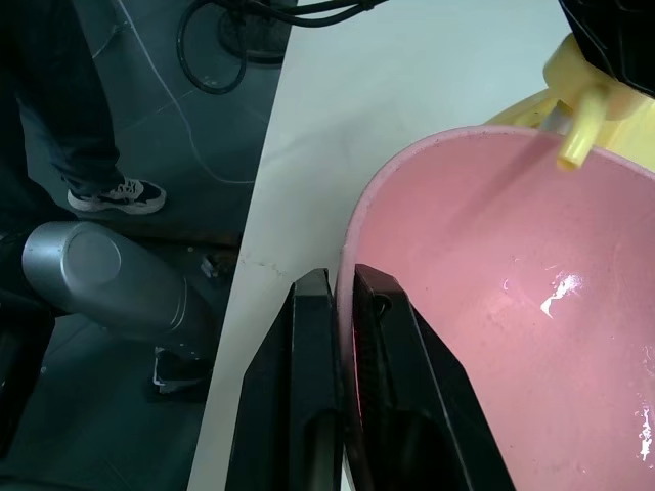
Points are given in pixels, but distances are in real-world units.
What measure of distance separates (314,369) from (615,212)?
134 mm

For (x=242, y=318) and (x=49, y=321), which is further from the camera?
(x=49, y=321)

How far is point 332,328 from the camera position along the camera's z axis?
72 millimetres

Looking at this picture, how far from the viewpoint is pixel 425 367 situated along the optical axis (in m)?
0.065

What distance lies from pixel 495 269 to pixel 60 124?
920 millimetres

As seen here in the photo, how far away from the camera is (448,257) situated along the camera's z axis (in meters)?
0.144

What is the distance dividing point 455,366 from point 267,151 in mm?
296

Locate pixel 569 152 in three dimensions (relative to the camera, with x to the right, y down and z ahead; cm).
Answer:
(7.7, -2.9, 12.4)

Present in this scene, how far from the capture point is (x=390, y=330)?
0.228 feet

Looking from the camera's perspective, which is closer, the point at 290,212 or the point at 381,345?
the point at 381,345

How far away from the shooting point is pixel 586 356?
0.149 meters

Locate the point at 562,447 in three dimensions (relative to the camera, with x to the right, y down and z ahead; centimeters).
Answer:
(8.2, 6.9, 13.6)

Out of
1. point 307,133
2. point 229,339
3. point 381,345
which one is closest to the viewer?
point 381,345

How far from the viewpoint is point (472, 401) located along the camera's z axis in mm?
63

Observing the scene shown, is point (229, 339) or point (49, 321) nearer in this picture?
point (229, 339)

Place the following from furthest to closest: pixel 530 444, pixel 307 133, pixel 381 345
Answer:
pixel 307 133 > pixel 530 444 > pixel 381 345

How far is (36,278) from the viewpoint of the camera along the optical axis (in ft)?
1.144

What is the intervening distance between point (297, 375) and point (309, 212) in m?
0.254

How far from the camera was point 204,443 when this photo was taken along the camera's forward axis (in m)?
0.229

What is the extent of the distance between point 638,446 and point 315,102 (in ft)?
1.079

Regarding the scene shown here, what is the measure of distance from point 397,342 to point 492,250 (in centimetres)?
9.4

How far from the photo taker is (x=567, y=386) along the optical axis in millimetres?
145

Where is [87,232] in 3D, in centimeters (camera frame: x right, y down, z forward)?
(-21.5, -1.1, 36.7)
